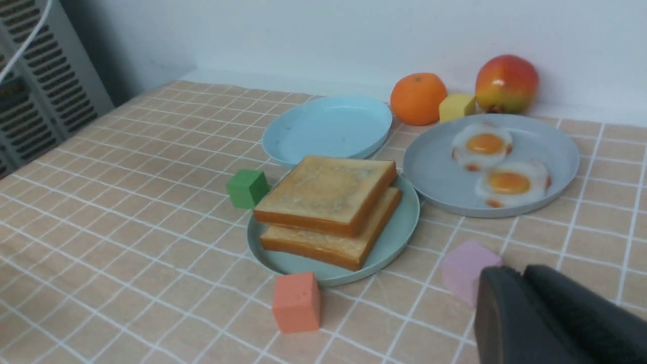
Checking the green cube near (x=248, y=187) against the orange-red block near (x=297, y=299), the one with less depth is the orange-red block.
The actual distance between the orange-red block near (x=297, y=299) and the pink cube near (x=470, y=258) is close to 6 inches.
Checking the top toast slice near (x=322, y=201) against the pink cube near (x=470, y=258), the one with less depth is the pink cube.
